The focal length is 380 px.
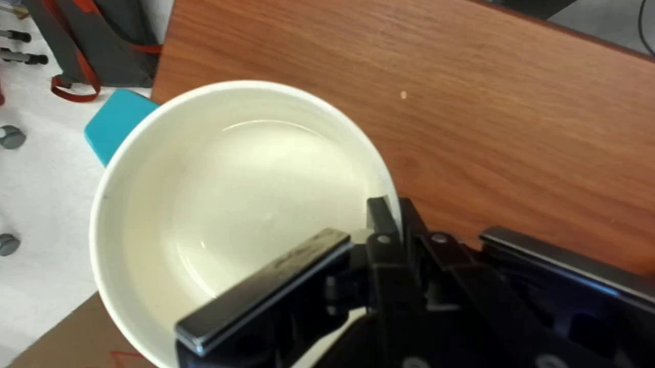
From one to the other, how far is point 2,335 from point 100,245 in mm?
1571

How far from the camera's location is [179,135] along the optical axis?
173mm

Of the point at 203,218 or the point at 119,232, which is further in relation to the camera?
the point at 203,218

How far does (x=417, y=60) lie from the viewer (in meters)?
0.27

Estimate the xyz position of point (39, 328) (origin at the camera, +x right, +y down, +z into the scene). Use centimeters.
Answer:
(-96.1, 47.6, 124.7)

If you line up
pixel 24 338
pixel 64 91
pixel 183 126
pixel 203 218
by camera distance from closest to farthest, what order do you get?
pixel 183 126 → pixel 203 218 → pixel 64 91 → pixel 24 338

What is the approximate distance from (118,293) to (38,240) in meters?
1.29

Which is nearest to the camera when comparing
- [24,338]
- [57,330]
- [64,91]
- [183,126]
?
[183,126]

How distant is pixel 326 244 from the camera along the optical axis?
0.12 m

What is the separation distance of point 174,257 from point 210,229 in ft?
0.07

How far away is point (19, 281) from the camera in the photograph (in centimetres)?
120.6

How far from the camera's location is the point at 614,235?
10.65 inches

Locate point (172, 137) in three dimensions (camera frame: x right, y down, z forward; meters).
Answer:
(-0.072, -0.022, 0.172)

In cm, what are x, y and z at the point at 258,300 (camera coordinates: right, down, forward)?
(-1.7, 2.8, 9.2)

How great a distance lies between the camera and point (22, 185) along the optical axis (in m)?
1.13

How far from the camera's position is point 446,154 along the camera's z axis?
0.28 meters

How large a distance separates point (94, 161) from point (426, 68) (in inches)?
43.36

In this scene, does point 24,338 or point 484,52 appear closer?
point 484,52

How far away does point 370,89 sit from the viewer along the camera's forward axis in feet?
0.92

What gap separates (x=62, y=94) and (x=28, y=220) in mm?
423

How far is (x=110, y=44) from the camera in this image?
901 millimetres

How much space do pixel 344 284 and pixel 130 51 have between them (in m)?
1.00
